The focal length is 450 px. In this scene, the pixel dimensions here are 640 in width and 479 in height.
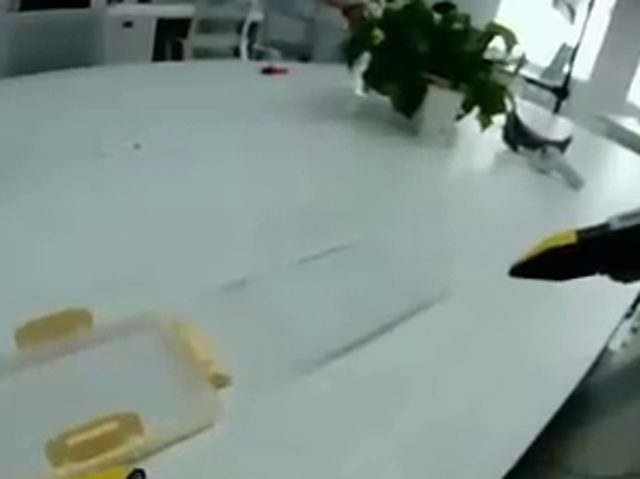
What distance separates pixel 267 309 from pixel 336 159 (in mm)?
373

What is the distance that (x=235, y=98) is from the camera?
89.3 cm

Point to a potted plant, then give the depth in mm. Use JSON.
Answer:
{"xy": [434, 62], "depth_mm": 798}

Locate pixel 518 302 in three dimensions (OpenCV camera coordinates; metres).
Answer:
(0.205, 0.066, 0.431)

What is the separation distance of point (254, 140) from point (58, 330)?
480 mm

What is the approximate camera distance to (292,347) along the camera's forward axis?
0.331 metres

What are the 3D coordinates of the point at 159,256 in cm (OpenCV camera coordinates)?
(-14.9, 1.4, 39.6)

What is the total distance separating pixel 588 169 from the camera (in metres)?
1.028

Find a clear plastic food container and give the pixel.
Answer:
[85,410]

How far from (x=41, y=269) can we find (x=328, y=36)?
1.606 metres

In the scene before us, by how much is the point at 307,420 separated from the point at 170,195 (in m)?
0.323

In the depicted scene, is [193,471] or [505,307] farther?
[505,307]

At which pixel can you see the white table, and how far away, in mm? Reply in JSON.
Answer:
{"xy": [138, 199], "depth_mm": 475}

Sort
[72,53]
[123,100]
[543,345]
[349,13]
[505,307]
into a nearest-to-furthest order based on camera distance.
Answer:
[543,345] → [505,307] → [123,100] → [72,53] → [349,13]

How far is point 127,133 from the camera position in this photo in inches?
25.07

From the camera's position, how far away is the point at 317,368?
31.5 centimetres

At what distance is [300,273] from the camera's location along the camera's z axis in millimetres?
414

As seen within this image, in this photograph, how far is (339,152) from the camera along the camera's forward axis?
706mm

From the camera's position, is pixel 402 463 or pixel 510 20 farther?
pixel 510 20

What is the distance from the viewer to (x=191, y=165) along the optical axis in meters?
0.571
